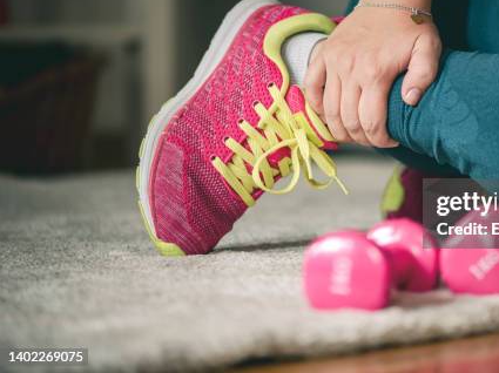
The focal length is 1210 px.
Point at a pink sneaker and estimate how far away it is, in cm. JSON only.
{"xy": [230, 131], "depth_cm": 109.8}
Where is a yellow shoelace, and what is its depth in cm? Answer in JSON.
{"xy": [270, 143], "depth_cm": 108.7}
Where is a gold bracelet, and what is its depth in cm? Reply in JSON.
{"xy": [413, 11], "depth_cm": 103.5}
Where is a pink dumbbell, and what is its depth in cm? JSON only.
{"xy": [369, 265], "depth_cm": 86.1}
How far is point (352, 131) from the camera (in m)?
1.050
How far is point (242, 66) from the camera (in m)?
1.116
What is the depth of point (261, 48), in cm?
111.0
